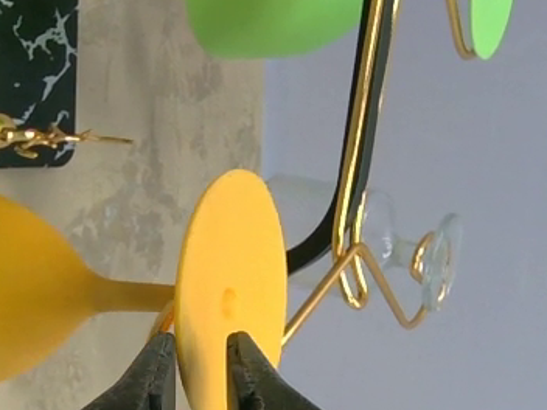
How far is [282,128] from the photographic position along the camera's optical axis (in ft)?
2.34

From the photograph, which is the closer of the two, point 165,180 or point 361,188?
point 361,188

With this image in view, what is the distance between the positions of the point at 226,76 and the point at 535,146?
0.982ft

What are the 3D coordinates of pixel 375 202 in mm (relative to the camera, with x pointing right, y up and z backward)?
(58, 1, -361)

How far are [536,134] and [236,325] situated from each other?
19.77 inches

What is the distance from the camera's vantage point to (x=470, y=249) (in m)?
0.64

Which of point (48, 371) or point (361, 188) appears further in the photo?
point (48, 371)

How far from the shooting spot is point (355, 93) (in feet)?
0.83

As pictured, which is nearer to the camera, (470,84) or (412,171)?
(470,84)

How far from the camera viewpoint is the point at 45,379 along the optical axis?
47.3 cm

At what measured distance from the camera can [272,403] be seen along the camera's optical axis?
93mm

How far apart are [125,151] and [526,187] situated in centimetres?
37.3

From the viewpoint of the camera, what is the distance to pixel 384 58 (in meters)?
0.26

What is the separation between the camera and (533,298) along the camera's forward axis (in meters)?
0.62

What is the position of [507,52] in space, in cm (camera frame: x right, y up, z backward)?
(20.8, 13.6, -58.9)

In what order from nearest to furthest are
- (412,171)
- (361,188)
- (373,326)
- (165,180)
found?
(361,188)
(165,180)
(412,171)
(373,326)

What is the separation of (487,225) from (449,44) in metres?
0.18

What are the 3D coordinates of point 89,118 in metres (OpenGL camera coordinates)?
(-0.147, 0.069, -0.482)

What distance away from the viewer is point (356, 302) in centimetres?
25.7

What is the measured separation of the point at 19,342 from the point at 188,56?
435mm

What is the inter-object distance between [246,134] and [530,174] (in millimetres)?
283

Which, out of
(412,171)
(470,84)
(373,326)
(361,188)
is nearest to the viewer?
(361,188)

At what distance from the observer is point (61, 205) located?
1.533 feet
